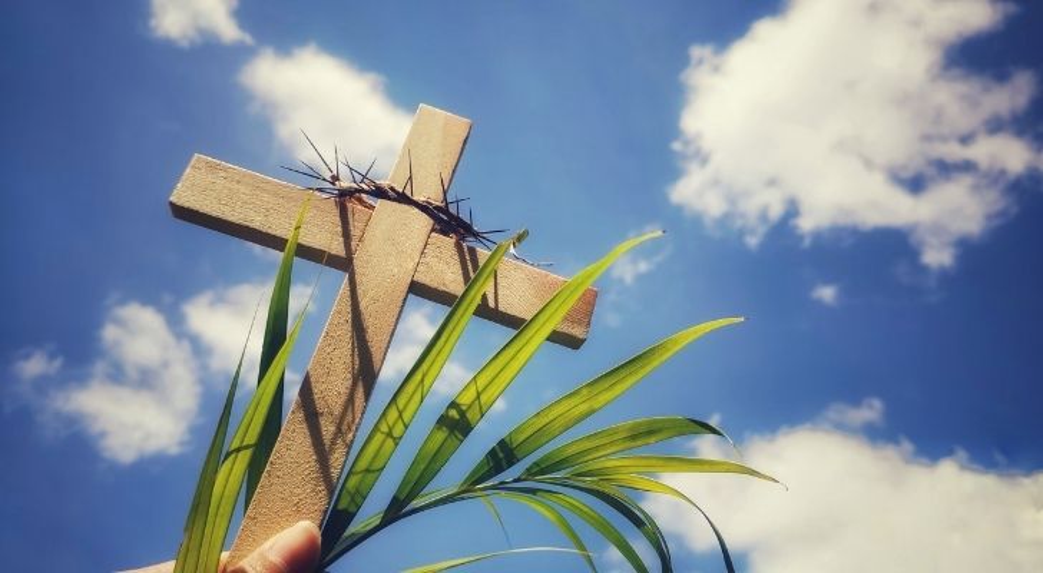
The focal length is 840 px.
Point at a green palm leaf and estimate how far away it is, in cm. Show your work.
Location: (409, 400)
Edge pixels: (325, 546), (523, 231)
Size in pixels = √((523 - 325)² + (546 - 231)²) = 372 px
True size ≈ 12.2 cm
Depth = focal length · true size / size in pixels = 840 · 12.2 / 372 = 27.5 cm
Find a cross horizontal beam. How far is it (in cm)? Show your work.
Location: (328, 244)
Edge pixels: (179, 181), (589, 318)
Size in pixels = √((589 - 179)² + (318 - 181)²) = 432 px
True size ≈ 17.4 cm
Depth = focal length · true size / size in pixels = 840 · 17.4 / 432 = 33.8 cm
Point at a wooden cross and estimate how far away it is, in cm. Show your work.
Location: (360, 302)
Edge pixels: (235, 560), (433, 109)
Size in pixels = √((433 - 235)² + (560 - 109)²) = 493 px
True size ≈ 19.5 cm
Depth = focal length · true size / size in pixels = 840 · 19.5 / 493 = 33.2 cm
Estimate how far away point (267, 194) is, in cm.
33.8
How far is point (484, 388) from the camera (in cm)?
27.9
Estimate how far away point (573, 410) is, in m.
0.283
